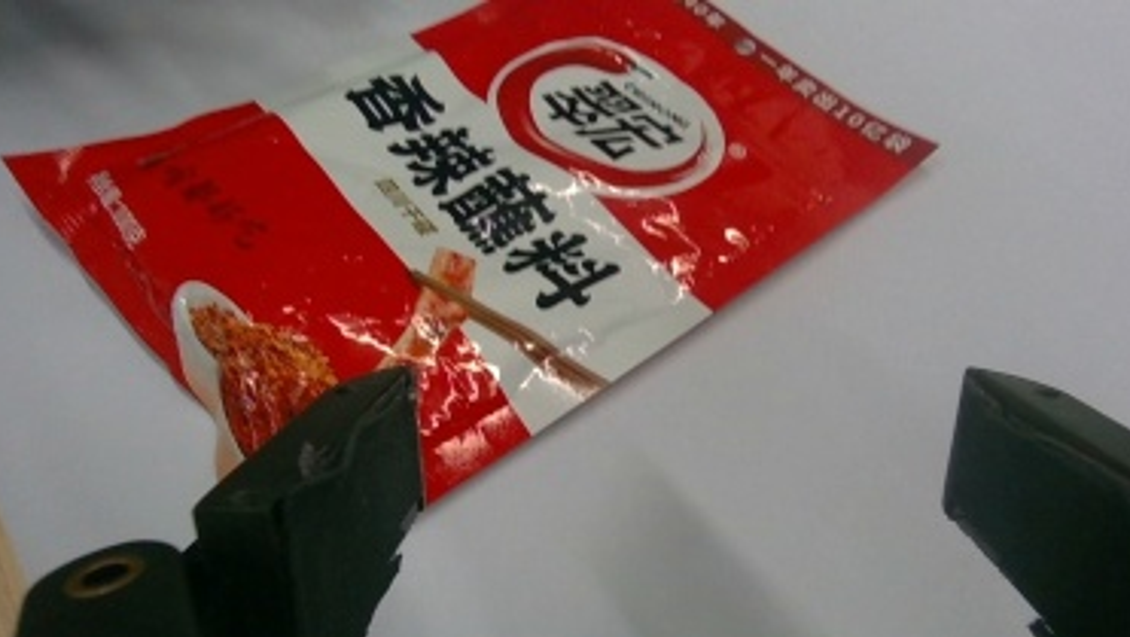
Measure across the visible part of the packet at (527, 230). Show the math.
Physical size ≈ 22.9 cm
Endpoints: (157, 350), (879, 117)
Size in the image = √((879 − 157)² + (350 − 117)²) = 759 px
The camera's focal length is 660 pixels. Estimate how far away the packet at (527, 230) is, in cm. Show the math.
Depth = focal length × physical size / size in the image = 660 × 22.9 / 759 = 19.9 cm
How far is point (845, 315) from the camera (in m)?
0.19
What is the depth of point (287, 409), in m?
0.15
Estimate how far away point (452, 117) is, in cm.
21.4
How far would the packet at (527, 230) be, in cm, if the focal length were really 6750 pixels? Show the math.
Depth = focal length × physical size / size in the image = 6750 × 22.9 / 759 = 203.7 cm
